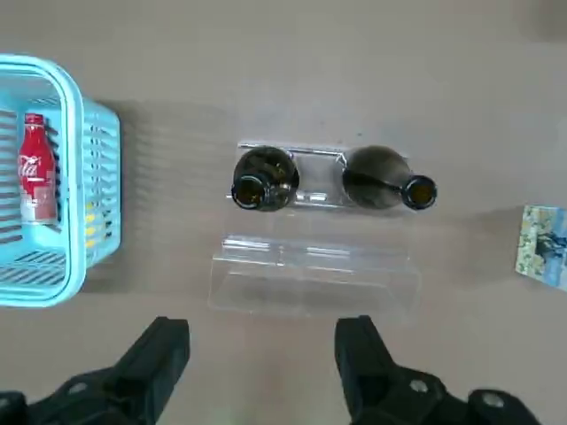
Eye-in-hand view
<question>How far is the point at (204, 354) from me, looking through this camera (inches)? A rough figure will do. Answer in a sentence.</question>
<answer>The depth is 26 in.</answer>
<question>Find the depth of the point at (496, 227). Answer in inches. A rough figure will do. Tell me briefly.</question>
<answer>Depth: 24 in.</answer>
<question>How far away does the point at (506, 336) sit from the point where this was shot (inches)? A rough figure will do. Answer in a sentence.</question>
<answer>That's 25 in.</answer>
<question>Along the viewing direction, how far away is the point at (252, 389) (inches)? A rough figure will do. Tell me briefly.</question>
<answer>Approximately 26 in.</answer>
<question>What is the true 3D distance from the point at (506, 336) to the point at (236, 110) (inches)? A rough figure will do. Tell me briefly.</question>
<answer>Roughly 25 in.</answer>
